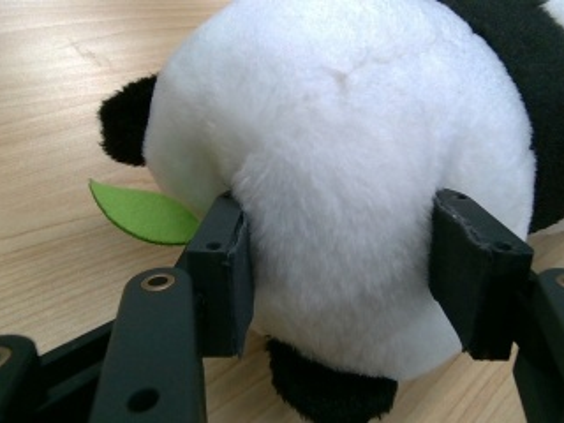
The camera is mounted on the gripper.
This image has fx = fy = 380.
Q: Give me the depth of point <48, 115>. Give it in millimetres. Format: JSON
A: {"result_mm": 192}
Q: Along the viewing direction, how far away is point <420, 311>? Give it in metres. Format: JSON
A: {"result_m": 0.088}
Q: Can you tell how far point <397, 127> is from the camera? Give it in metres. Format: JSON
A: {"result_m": 0.083}
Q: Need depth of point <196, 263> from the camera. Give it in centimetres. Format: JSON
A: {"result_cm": 7.2}
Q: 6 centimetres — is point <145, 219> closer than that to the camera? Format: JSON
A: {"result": false}
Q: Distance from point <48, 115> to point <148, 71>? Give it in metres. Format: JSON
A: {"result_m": 0.064}
